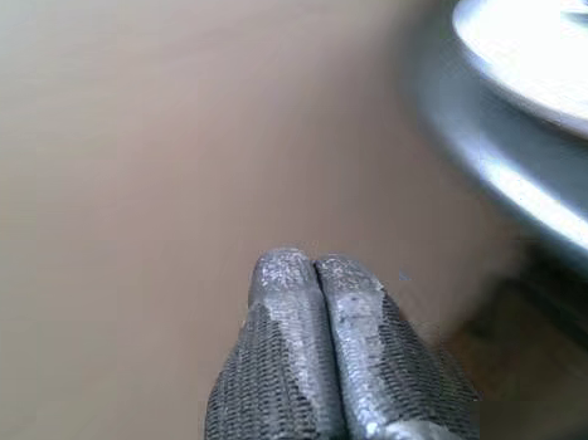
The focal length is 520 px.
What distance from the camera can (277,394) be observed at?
6.1cm

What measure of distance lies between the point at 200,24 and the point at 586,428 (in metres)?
0.940

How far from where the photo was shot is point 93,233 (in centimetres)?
37.3

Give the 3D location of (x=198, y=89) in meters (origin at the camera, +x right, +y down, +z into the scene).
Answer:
(-0.071, -0.096, 0.376)

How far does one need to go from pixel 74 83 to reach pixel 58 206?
8.6cm

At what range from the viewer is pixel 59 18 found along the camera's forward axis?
11.52 inches

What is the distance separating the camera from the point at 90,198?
1.176 feet

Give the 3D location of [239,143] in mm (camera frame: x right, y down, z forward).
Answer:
(-46, -64, 428)

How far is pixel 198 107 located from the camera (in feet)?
1.256

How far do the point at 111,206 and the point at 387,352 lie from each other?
0.343 metres

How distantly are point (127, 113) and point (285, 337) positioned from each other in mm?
316

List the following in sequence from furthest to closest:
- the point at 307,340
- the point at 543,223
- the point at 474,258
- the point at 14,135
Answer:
1. the point at 474,258
2. the point at 14,135
3. the point at 543,223
4. the point at 307,340

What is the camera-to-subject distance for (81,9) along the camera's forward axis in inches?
11.72

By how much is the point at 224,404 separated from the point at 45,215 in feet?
1.059

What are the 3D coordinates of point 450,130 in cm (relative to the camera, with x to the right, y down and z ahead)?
(8.3, -4.8, 27.4)

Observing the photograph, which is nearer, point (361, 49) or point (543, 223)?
point (543, 223)

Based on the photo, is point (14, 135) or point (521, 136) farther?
point (14, 135)

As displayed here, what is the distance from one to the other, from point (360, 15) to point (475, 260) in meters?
0.600

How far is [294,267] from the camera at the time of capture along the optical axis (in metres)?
0.084

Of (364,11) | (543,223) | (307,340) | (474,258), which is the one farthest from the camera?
(474,258)

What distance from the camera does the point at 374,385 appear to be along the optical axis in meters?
0.061

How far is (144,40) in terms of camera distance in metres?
0.332

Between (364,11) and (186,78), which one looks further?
(364,11)
